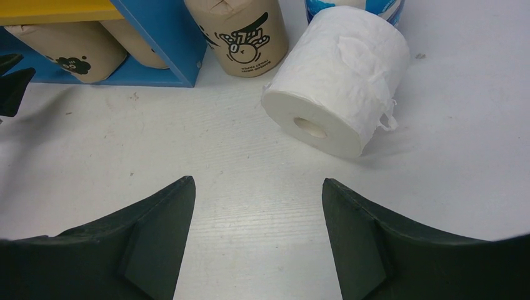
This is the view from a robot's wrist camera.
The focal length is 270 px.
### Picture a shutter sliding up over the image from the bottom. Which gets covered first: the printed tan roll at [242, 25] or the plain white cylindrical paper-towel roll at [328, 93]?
the plain white cylindrical paper-towel roll

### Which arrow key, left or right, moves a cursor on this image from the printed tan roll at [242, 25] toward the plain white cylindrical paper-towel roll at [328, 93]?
right

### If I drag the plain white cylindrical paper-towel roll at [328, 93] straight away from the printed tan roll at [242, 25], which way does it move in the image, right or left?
right

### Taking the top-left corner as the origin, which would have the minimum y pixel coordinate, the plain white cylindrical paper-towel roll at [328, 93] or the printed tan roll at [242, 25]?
the printed tan roll

